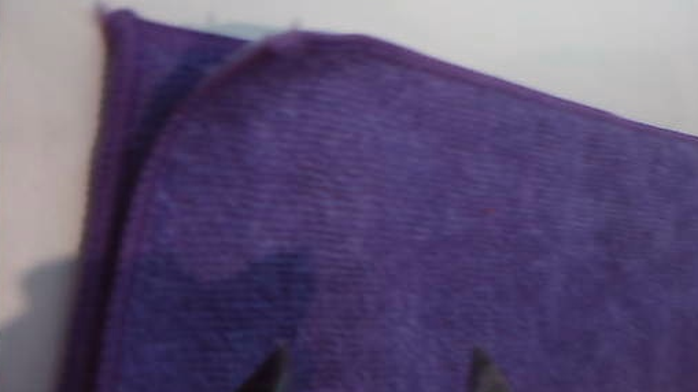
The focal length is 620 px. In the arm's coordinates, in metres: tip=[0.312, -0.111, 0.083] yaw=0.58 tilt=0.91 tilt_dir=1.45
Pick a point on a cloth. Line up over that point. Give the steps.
Cloth: pixel (376, 206)
Spot straight below the gripper: (237, 318)
Error right in the image ≈ 0.034 m
Error up in the image ≈ 0.024 m
Image right, in the arm's axes = (cos(yaw), sin(yaw)) = (cos(0.58), sin(0.58)) = (0.836, 0.548)
Image up, in the arm's axes = (-sin(yaw), cos(yaw)) = (-0.548, 0.836)
Move = error right × image right + error up × image up = 0.034 × (0.836, 0.548) + 0.024 × (-0.548, 0.836) = (0.015, 0.039) m
Target = tip + move = (0.312, -0.111) + (0.015, 0.039) = (0.327, -0.072) m
Length of the move = √(0.015² + 0.039²) = 0.042 m
Lined up already (within 0.02 m)? 0.042 ≥ 0.02, so no
